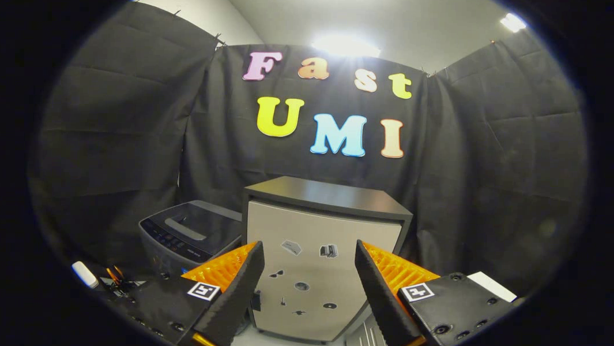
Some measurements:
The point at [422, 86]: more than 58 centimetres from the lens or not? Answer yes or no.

Yes.

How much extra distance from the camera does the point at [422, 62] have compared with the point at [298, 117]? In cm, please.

Approx. 76.3 centimetres.

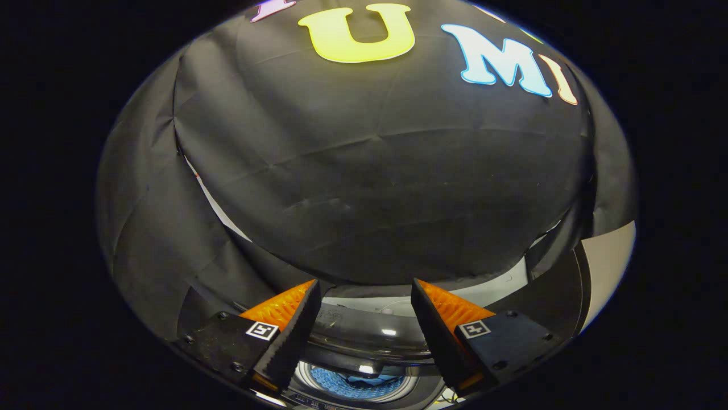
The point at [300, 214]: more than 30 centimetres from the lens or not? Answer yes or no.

Yes.

